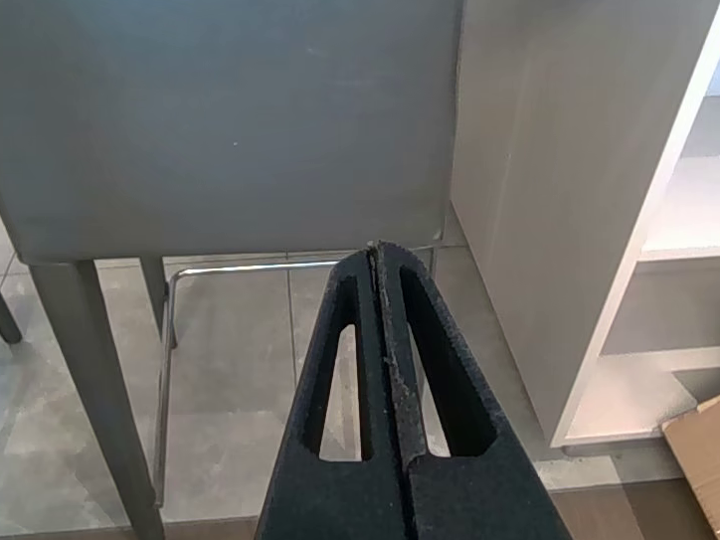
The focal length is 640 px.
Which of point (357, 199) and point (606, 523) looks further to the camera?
point (606, 523)

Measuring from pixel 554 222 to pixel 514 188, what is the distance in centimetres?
15.9

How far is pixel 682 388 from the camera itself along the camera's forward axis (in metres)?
1.018

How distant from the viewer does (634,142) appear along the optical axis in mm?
683

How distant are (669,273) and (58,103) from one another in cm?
110.5

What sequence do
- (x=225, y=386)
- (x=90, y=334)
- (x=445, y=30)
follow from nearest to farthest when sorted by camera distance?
(x=445, y=30) → (x=90, y=334) → (x=225, y=386)

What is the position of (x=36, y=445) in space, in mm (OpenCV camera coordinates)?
(-548, 295, 1041)

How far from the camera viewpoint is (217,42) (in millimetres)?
454

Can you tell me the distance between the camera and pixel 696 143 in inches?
35.01

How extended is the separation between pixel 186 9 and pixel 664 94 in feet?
1.461

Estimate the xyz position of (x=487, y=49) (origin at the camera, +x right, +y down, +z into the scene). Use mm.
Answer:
(216, -380, 1128)

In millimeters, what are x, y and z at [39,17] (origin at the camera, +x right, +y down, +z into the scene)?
(-220, -173, 431)

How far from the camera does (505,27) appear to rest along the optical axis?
3.394ft

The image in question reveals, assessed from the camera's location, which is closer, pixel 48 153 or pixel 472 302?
pixel 48 153

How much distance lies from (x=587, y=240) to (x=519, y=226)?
23.0 cm

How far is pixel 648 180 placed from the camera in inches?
26.06

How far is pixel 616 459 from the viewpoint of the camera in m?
1.060

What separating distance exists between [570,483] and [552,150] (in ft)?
1.718

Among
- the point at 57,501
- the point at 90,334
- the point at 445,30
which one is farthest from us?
the point at 57,501

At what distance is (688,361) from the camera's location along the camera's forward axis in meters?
1.061

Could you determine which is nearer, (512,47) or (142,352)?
(512,47)

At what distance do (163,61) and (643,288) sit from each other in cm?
100.6

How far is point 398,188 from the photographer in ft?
1.805
